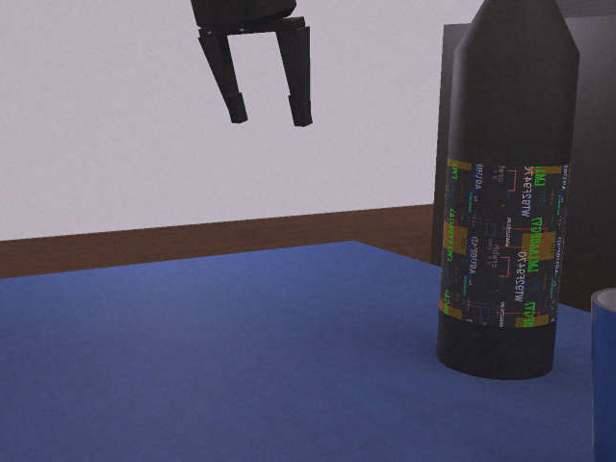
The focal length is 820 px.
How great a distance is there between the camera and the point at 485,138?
1.877ft

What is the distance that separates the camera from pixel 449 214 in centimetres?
60.8

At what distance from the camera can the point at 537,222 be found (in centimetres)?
57.7

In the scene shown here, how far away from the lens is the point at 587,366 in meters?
0.631

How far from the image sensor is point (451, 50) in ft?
3.636

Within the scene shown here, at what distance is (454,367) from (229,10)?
0.306 metres

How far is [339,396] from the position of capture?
55.8 centimetres

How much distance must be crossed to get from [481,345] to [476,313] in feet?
0.077

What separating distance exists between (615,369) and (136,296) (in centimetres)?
49.8

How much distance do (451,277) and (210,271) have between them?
1.162 feet

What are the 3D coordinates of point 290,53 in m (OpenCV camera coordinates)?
(-0.011, -0.108, 0.500)

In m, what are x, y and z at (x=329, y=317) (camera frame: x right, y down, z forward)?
(0.019, 0.077, 0.738)

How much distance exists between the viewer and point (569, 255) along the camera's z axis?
973 millimetres

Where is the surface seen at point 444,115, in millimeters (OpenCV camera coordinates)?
(187, -158, 1131)

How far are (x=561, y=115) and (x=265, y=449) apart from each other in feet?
0.990

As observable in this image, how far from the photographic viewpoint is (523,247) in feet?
1.899

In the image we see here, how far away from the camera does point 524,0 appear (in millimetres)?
565
